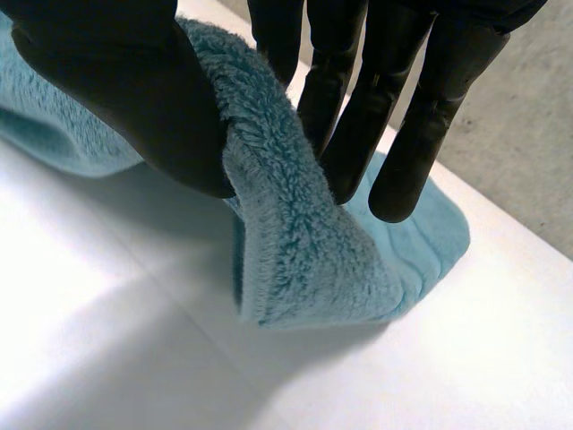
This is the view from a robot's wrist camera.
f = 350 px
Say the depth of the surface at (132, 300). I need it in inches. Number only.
9.7
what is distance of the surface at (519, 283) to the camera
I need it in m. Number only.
0.443
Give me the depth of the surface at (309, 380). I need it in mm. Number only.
260
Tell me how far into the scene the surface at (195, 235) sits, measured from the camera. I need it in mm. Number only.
302
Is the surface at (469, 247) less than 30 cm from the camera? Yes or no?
no
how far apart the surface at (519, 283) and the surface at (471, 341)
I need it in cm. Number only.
15.8
